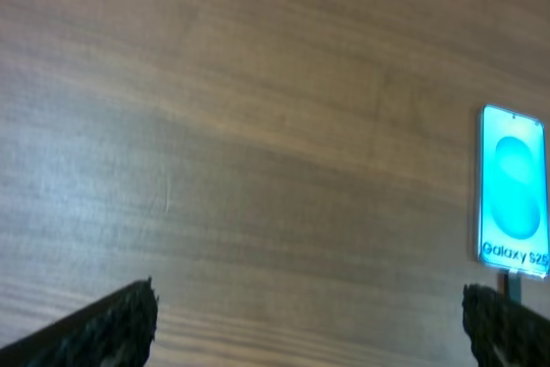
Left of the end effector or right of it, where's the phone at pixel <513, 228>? Relative to my fingers, the phone at pixel <513, 228> is on my right.
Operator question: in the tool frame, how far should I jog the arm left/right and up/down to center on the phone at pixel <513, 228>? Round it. The sideways and vertical offset from the gripper's axis to the phone at pixel <513, 228> is 17 centimetres to the right and 8 centimetres down.
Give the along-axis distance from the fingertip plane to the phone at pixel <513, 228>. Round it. Only counting the approach direction, the phone at pixel <513, 228> is forward of the fingertip plane by 16 centimetres.
